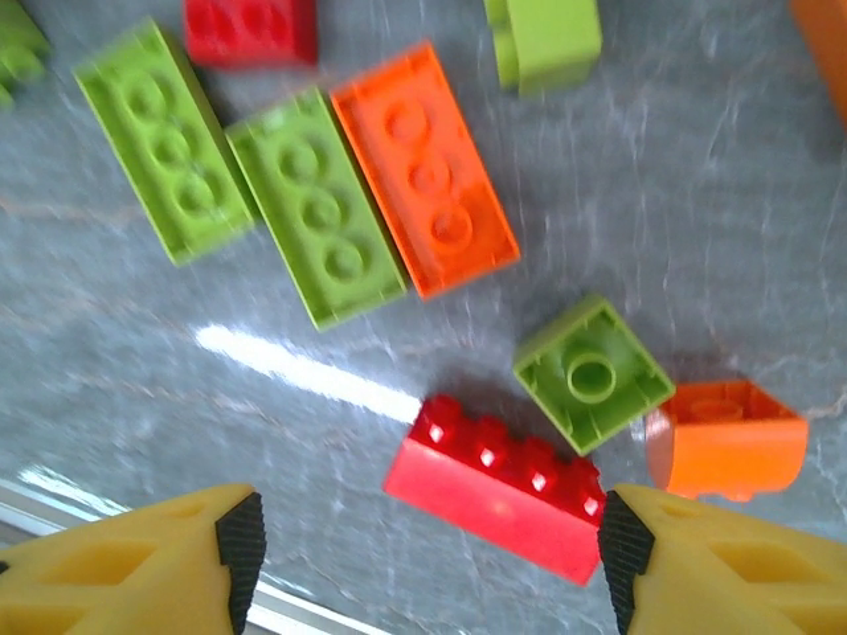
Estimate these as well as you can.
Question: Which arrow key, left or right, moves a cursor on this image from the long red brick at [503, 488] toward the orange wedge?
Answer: Right.

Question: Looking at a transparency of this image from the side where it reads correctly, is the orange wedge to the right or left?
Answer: Right.

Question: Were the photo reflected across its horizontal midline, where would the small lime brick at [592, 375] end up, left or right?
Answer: Right.

